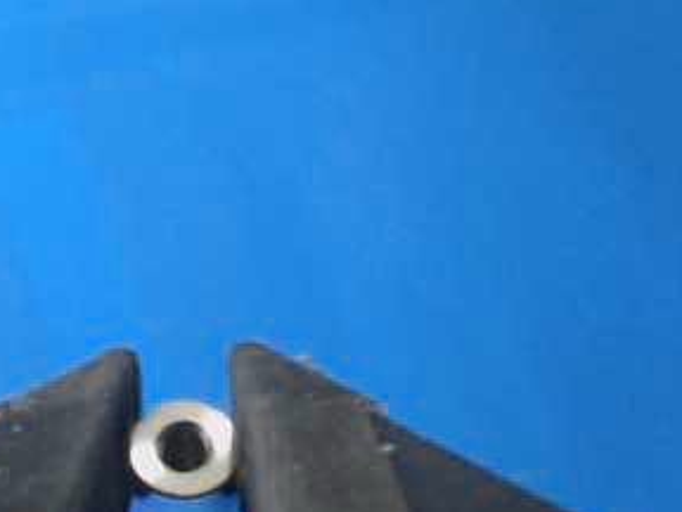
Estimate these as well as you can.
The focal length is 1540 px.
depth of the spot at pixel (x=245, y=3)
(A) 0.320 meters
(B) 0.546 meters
A
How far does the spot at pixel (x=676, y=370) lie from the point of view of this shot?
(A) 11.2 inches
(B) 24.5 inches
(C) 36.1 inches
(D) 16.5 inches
A
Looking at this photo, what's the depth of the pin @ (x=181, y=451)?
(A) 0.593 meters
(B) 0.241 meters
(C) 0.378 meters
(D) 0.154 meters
D
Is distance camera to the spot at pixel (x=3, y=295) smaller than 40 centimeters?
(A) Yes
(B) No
A
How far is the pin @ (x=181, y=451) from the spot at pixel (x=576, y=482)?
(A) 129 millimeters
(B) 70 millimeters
A
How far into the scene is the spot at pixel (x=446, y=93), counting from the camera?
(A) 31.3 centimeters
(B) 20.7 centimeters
A
